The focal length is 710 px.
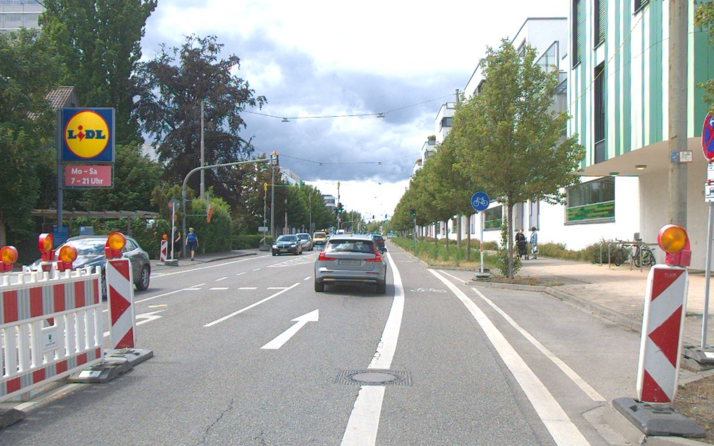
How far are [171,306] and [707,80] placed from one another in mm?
11326

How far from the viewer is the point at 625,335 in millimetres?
10610

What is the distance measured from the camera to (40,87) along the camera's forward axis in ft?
113

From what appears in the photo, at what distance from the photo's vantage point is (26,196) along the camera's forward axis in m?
31.8

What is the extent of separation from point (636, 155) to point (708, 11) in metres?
18.8

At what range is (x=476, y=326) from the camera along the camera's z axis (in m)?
11.6

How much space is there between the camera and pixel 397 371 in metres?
7.46

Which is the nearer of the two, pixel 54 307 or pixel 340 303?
pixel 54 307

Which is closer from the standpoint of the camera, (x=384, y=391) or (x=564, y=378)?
(x=384, y=391)

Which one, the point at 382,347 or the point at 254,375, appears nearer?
the point at 254,375

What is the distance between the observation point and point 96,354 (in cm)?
727

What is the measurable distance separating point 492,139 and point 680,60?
8863 millimetres

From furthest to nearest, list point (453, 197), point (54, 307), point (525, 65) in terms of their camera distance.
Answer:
point (453, 197)
point (525, 65)
point (54, 307)

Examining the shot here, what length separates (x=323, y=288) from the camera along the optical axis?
17829mm

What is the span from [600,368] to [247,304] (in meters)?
8.47

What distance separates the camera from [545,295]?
59.5 ft

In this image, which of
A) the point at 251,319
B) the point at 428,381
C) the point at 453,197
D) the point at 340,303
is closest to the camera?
the point at 428,381

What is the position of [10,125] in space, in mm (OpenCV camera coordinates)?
(-14804, -3988, 30113)

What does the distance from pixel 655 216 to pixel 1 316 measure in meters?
27.1

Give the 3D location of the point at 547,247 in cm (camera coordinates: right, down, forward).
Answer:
(1088, 133, 4030)

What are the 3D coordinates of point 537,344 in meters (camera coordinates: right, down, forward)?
(2.49, 1.60, 9.75)

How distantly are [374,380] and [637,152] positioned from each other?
18.0m

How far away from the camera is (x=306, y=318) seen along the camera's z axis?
12.3 meters
